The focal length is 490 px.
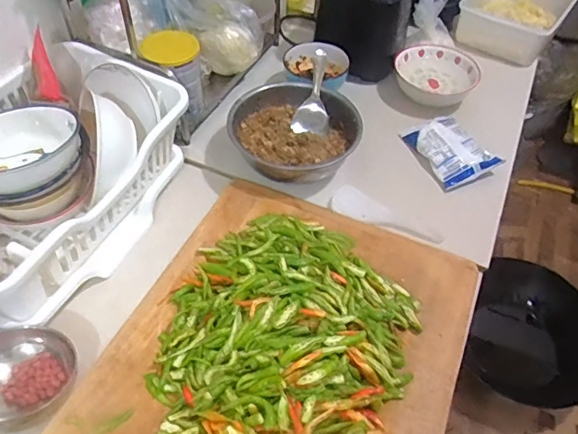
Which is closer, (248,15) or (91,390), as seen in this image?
(91,390)

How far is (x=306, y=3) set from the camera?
4.359 feet

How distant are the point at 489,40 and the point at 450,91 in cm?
28.4

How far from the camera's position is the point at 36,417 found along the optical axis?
1.961 feet

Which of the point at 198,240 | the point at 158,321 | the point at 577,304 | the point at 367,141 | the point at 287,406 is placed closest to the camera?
the point at 287,406

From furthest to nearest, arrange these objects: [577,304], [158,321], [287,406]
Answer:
[577,304]
[158,321]
[287,406]

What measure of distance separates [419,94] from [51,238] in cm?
79.9

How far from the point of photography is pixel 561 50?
2.145m

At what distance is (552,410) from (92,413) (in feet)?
4.681

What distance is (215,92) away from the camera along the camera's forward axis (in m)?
1.079

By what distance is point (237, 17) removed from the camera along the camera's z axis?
99.9 cm

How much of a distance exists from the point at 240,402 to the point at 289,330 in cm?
11.3

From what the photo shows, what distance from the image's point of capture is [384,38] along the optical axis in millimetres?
1059

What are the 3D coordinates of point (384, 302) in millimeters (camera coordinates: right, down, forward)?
(138, 124, 708)

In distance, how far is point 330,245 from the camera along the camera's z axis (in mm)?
755

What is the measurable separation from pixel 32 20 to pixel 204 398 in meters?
0.662

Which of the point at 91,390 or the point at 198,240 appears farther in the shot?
the point at 198,240

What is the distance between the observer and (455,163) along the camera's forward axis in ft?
3.029

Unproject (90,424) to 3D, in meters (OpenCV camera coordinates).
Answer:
(-0.242, 0.253, 0.596)

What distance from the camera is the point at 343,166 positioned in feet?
3.183

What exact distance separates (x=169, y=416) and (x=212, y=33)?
0.743 m

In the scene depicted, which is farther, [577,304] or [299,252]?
[577,304]

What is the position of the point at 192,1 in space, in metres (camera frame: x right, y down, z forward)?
(-0.202, -0.450, 1.020)
